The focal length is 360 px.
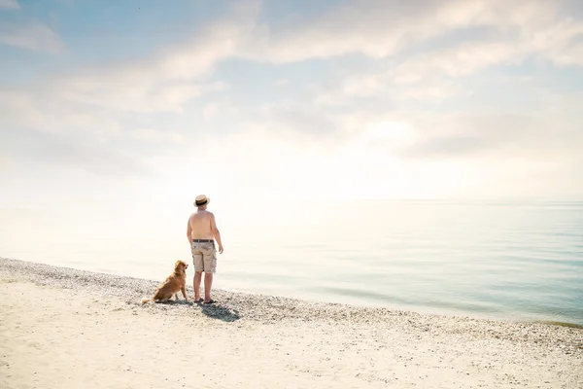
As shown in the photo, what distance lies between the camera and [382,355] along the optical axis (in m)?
7.32

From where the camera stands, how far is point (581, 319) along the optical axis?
42.7 feet

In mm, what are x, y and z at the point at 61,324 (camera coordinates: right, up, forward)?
(-5023, -2836, 7930)

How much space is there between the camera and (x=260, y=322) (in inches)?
368

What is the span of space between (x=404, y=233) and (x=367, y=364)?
43.2 m

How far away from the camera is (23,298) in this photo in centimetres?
992

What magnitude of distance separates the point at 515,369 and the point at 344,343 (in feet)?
10.7

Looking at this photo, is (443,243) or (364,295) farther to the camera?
(443,243)

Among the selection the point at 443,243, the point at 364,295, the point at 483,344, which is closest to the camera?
the point at 483,344

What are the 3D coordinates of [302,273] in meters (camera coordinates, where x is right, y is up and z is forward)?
(0.65, -4.58, 20.98)

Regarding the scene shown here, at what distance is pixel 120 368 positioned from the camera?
602 centimetres

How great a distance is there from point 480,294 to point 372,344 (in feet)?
36.6

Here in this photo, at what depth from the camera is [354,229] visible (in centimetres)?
5653

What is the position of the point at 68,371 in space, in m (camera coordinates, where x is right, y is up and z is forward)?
(-3.57, -2.82, 5.80)

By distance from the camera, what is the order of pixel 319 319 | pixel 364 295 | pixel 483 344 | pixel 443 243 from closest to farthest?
pixel 483 344 < pixel 319 319 < pixel 364 295 < pixel 443 243

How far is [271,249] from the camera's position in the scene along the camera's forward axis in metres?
31.8

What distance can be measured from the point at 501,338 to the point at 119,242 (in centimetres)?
3276

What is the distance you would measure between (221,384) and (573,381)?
624 centimetres

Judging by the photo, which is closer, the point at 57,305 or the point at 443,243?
the point at 57,305

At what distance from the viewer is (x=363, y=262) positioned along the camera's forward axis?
25141 mm

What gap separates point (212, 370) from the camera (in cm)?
621

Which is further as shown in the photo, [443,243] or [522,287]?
[443,243]

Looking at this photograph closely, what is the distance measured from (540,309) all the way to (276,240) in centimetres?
2768
